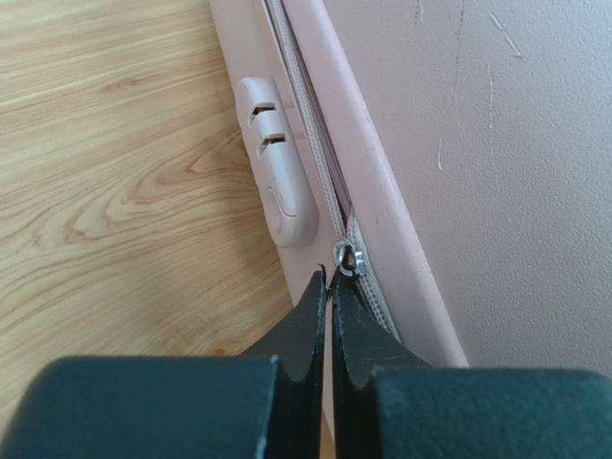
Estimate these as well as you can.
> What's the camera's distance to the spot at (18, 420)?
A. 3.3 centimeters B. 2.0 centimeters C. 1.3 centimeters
A.
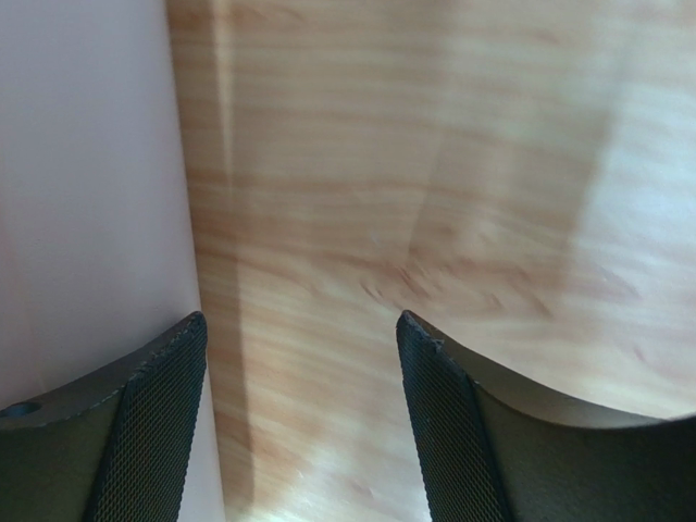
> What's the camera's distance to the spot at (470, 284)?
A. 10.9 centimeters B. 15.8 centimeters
B.
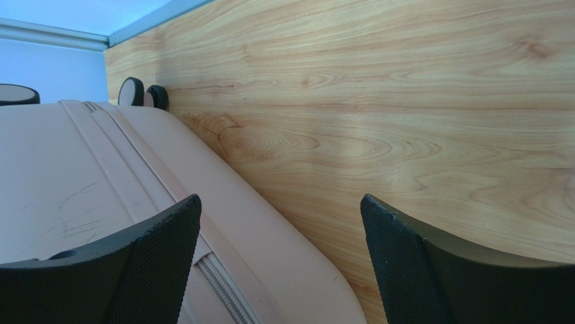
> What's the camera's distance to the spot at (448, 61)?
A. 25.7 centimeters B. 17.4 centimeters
B.
